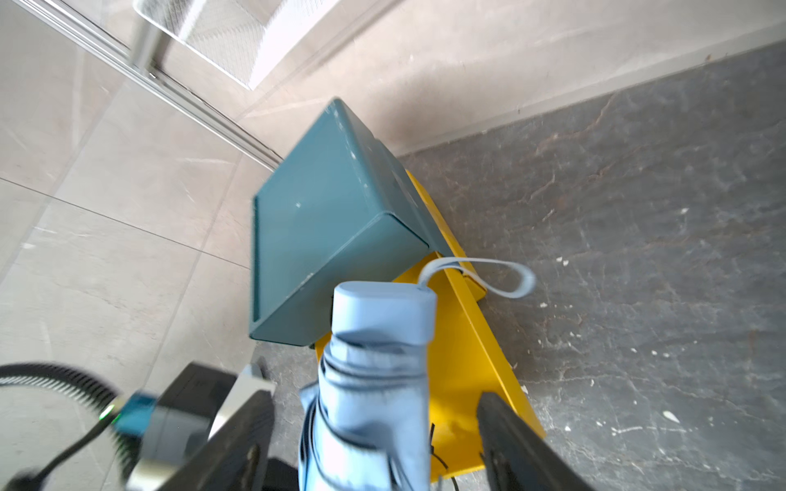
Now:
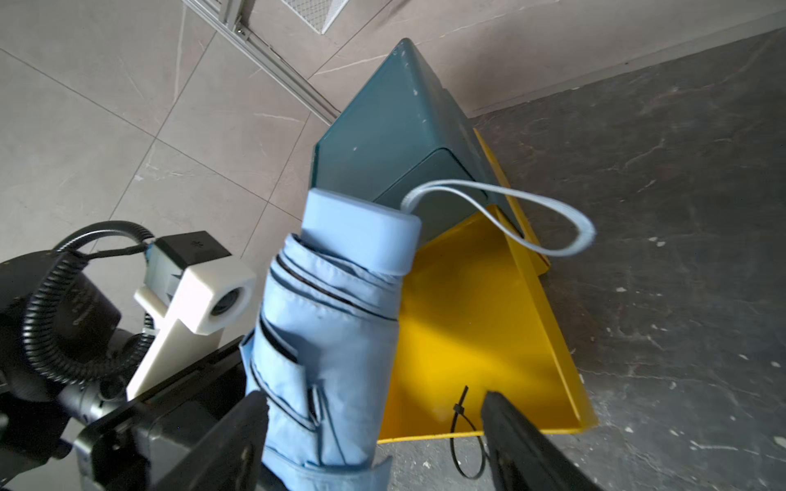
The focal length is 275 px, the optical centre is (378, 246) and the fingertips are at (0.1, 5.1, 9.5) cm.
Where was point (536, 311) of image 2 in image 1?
[479, 338]
